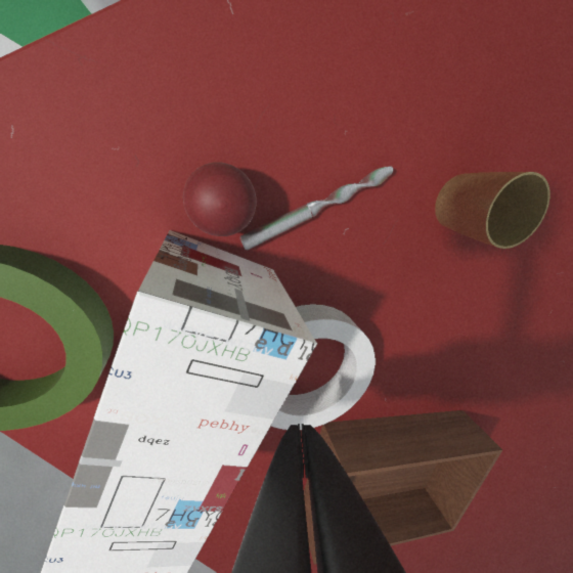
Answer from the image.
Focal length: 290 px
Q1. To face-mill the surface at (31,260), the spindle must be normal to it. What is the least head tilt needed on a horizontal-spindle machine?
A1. approximately 0°

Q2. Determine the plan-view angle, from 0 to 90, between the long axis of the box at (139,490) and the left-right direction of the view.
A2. approximately 64°

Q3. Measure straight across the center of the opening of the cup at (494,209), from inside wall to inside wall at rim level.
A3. approximately 4.4 cm

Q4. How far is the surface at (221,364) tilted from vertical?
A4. approximately 90°

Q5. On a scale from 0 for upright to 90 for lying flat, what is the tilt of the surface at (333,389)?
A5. approximately 0°

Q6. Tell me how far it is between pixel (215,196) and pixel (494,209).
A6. approximately 20.5 cm

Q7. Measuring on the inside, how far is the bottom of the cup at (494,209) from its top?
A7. approximately 4.4 cm

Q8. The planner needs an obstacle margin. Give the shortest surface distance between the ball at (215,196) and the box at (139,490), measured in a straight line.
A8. approximately 1.2 cm

